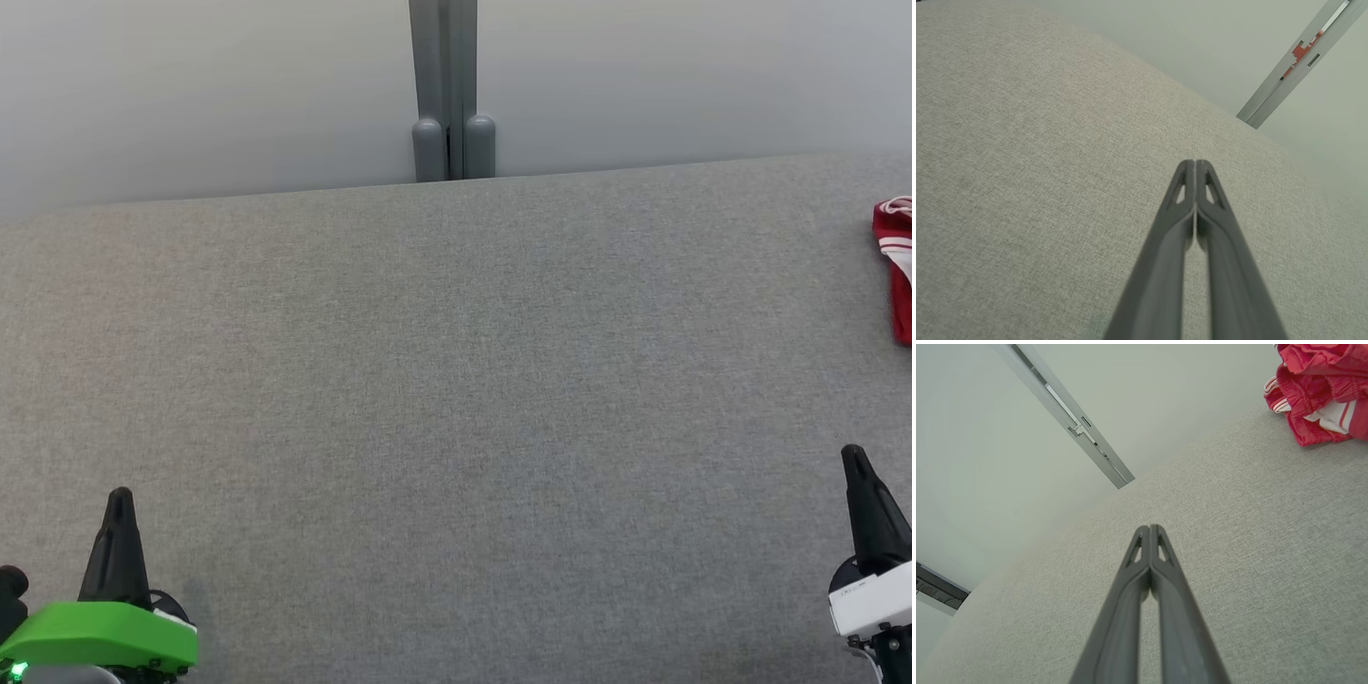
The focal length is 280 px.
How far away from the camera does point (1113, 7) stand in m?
0.676

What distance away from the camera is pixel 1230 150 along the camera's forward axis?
1.148ft

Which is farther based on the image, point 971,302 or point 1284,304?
point 1284,304

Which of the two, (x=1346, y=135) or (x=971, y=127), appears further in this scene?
(x=1346, y=135)

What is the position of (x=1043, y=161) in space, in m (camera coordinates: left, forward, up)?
(0.076, 0.226, 0.007)

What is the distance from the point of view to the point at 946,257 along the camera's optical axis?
6.62 inches

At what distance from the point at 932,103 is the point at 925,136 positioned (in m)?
0.036

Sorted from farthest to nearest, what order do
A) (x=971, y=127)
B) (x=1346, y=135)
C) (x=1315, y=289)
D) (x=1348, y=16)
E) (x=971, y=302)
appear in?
(x=1346, y=135) → (x=1348, y=16) → (x=1315, y=289) → (x=971, y=127) → (x=971, y=302)

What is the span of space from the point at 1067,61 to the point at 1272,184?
0.978 feet

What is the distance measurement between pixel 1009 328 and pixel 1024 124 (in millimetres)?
151

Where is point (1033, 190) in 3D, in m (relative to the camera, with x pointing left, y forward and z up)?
(0.076, 0.209, -0.014)

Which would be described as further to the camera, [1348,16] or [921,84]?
[1348,16]

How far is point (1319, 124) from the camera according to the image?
694 millimetres

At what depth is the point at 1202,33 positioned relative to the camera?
25.53 inches

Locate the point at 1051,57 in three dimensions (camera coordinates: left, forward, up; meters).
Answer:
(0.104, 0.327, 0.131)

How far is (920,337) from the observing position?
5.75 inches

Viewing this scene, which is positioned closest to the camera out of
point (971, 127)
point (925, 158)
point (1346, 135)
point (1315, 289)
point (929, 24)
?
point (925, 158)

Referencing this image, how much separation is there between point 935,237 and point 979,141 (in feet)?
0.249

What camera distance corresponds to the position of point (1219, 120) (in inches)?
15.57

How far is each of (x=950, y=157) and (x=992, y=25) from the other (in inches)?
8.39

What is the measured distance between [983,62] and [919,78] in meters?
0.057

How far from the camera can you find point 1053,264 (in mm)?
184

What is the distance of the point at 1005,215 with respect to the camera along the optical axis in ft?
0.629
